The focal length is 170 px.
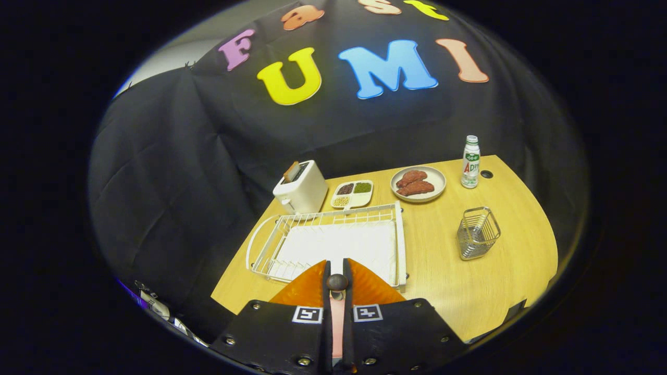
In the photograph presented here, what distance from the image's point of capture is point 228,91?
0.606m

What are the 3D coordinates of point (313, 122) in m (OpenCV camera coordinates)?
(-0.112, -0.366, 0.693)

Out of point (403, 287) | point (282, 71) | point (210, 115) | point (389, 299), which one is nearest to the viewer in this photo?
point (389, 299)

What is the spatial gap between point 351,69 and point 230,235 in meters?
1.170

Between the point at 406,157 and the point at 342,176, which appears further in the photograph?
the point at 342,176

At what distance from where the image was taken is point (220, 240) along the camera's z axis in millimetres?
792

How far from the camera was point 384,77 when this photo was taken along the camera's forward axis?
0.509 metres

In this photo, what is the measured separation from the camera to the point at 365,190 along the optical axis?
0.632 metres

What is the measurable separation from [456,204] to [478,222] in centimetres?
11.2

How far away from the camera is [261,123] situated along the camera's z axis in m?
0.725

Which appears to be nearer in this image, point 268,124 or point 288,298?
point 288,298

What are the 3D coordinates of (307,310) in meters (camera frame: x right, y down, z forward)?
(-0.016, 0.067, 0.066)

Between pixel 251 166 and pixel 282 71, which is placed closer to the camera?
pixel 282 71

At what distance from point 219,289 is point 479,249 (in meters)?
0.829

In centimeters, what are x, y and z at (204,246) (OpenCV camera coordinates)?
(-75.4, 33.4, 68.8)

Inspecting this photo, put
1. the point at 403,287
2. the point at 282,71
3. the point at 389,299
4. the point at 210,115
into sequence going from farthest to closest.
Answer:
the point at 210,115, the point at 282,71, the point at 403,287, the point at 389,299

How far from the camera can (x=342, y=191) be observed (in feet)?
2.222

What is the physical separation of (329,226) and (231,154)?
826 millimetres

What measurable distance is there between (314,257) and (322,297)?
0.392 meters

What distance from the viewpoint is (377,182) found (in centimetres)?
67.8

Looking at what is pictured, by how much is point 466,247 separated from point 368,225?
11.14 inches

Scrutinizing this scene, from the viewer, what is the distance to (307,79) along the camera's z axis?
0.562 metres

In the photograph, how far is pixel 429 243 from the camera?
0.367 metres
